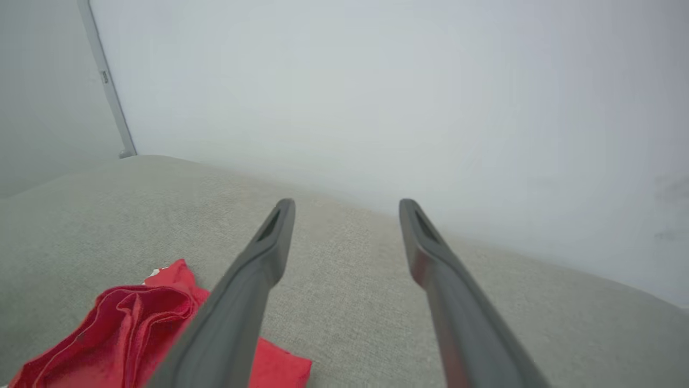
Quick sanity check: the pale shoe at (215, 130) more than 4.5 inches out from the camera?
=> I don't see a pale shoe.
